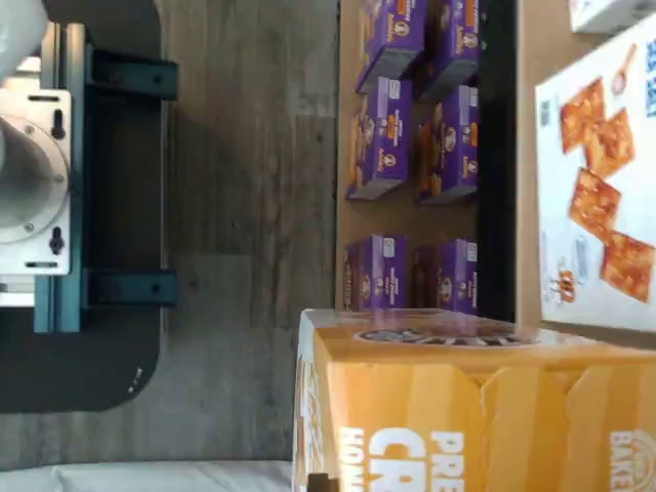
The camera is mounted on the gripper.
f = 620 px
Prompt: farther from camera: the surface at 142,230 than the surface at 171,226?
Response: no

Prompt: depth check: the surface at 31,211 vs the surface at 327,227, which is farther
Response: the surface at 327,227

Prompt: What distance separates the surface at 327,227 from the surface at 31,211?
Response: ~0.561 m

Prompt: How far is the surface at 333,96 to the surface at 612,293?
Response: ~0.872 m

Prompt: From where this photo was taken, how far away is the surface at 333,96?
Response: ~1.110 m

Prompt: what depth is the surface at 612,293 at
Response: ~0.305 m

Prompt: What's the straight distance from the surface at 171,226 over to the surface at 142,230?
Response: ~0.327 m

Prompt: More than 0.3 m between the camera and the surface at 151,288?
Response: yes

